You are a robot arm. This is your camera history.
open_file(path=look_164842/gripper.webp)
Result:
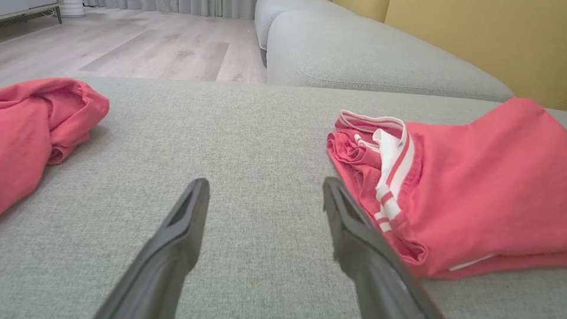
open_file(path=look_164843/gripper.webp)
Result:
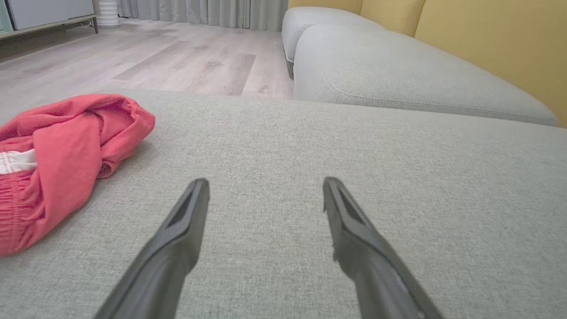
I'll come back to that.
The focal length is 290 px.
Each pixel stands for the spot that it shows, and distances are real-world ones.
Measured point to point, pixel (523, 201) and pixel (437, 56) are thirty-two inches apart.
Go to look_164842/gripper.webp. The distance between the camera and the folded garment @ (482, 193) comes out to eight inches.
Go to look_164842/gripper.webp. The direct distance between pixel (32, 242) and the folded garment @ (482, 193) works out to twelve inches.
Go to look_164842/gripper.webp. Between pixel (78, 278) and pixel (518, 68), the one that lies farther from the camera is pixel (518, 68).
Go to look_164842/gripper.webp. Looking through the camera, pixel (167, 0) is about one hundred twenty-seven inches away.
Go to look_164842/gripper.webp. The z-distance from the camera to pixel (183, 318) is six inches.
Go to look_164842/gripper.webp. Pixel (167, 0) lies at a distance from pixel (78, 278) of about one hundred fifty inches.
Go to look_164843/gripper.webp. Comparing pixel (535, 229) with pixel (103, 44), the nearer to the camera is pixel (535, 229).
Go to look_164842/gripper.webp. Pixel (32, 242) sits six inches from the camera.
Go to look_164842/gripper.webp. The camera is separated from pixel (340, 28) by forty inches.
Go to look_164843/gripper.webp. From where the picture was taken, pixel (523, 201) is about ten inches away.
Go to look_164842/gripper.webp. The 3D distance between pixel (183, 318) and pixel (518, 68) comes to thirty-eight inches.
